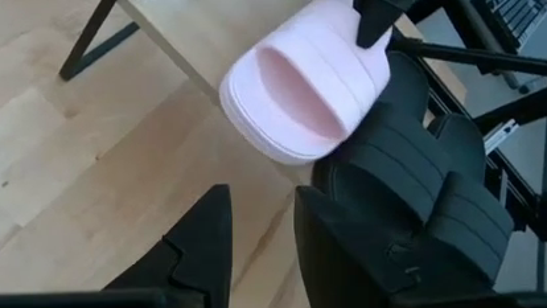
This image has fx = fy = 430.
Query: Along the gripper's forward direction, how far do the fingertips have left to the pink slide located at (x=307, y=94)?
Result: roughly 8.4 inches
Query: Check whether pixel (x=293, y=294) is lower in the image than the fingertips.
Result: yes
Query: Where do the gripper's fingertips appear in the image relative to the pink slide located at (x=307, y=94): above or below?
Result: below
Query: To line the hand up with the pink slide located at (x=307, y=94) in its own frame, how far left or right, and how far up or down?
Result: right: 2.0 inches, then down: 1.3 inches
